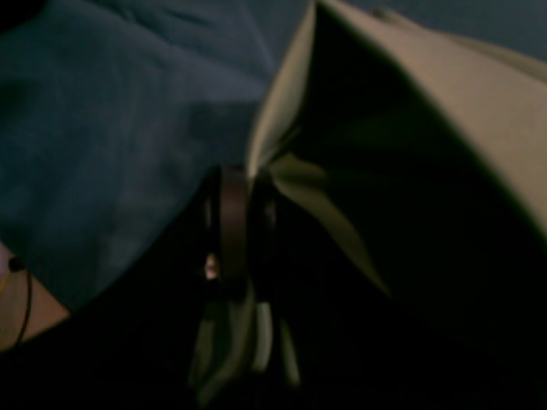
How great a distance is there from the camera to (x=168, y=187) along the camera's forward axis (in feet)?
0.536

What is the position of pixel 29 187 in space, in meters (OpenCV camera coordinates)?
(-0.162, -0.012, 0.192)

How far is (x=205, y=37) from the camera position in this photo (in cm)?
16.5

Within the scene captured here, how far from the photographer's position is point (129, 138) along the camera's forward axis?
17.3 centimetres

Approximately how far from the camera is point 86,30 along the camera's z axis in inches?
7.44

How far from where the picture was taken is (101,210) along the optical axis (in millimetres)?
175

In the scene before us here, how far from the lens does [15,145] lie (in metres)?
0.199

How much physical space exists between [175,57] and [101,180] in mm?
83

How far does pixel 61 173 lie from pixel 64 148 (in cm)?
1.6

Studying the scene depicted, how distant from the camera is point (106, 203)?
0.570 feet

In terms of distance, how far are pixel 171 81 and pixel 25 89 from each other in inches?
4.76

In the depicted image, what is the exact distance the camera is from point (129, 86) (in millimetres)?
176

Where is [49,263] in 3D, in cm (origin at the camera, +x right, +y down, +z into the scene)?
(-13.9, 3.7, 18.1)

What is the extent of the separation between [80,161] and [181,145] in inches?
2.82

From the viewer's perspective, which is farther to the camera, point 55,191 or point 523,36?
point 55,191

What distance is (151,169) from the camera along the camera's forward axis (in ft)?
0.548

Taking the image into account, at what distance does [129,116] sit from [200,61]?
0.052m

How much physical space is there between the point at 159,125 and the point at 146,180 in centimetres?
3.1

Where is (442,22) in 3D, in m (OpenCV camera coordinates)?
(0.069, -0.075, 0.135)

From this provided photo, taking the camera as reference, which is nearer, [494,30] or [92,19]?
[494,30]

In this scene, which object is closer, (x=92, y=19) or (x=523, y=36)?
(x=523, y=36)
